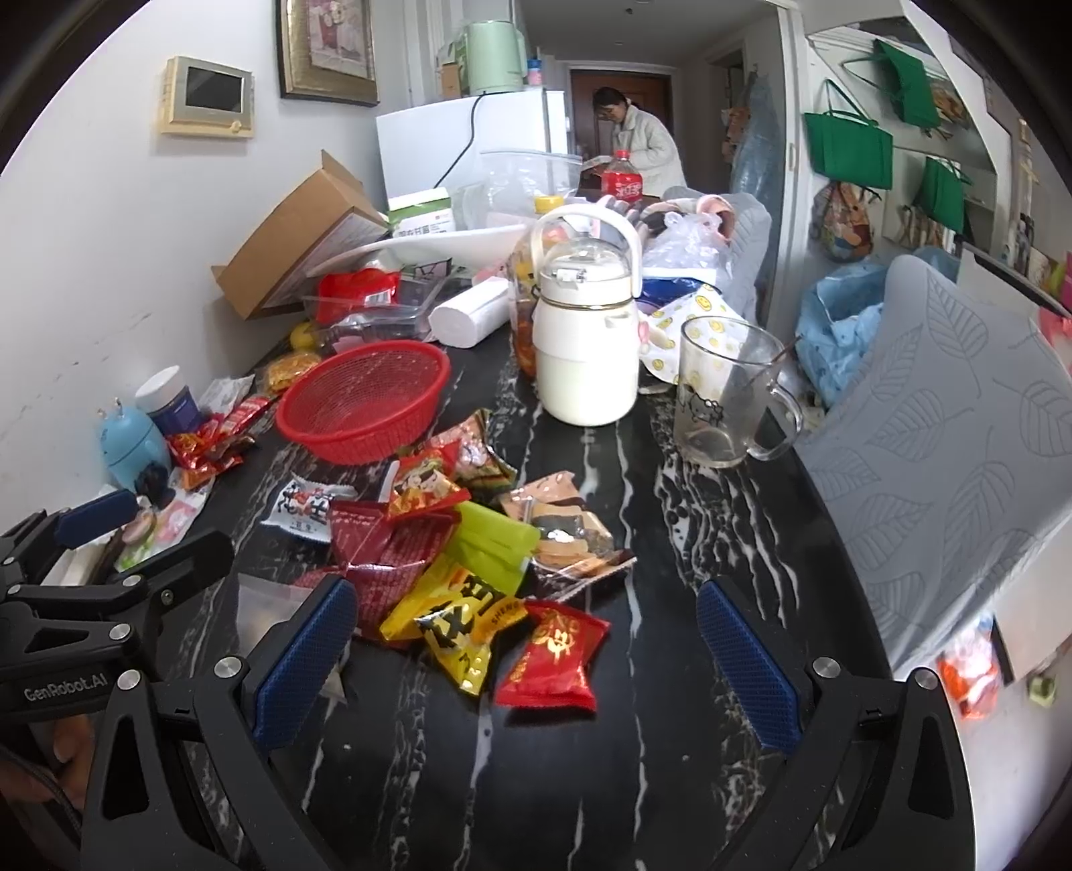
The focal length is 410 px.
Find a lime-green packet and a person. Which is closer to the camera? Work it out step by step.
Lime-green packet: pixel (492, 539), depth ~ 26.1 cm
Person: pixel (637, 144), depth ~ 164.7 cm
Compare the depths: 26.1 < 164.7
Closer to the camera: lime-green packet
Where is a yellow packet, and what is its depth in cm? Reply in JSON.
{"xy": [455, 619], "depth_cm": 20.6}
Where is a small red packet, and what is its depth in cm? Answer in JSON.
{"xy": [552, 657], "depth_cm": 19.0}
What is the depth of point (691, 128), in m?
2.350
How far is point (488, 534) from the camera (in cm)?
26.2
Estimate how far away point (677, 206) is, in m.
0.593
